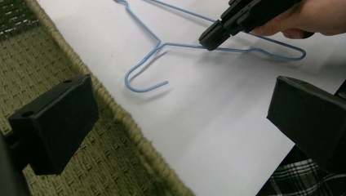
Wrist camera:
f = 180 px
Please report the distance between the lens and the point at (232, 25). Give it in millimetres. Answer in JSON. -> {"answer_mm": 229}
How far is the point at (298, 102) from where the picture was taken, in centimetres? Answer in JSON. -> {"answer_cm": 7.7}
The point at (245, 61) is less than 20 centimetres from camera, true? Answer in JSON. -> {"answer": false}
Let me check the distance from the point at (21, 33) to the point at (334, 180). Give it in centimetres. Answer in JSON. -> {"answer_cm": 51.1}
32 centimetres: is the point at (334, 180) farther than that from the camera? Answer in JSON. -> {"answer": false}
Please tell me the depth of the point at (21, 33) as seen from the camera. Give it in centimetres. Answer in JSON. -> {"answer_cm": 29.9}
